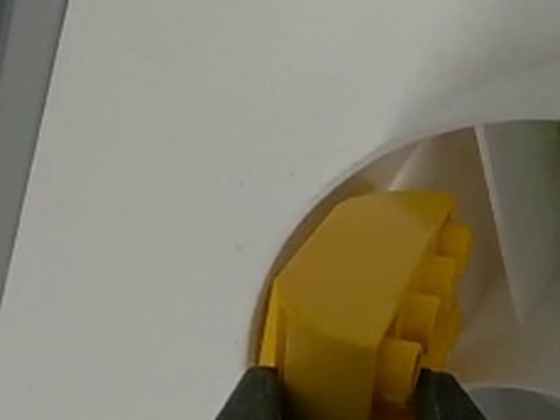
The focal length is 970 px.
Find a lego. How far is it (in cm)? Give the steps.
Position in the image: (360, 308)
Edges: (268, 315), (419, 371)
Apparent size = sqrt((419 - 268)**2 + (371 - 315)**2) = 161 px
Actual size ~ 2.4 cm
Distance = focal length * actual size / apparent size = 970 * 2.4 / 161 = 14.5 cm
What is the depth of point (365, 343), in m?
0.130
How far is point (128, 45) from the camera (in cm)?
32.2
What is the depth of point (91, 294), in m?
0.366
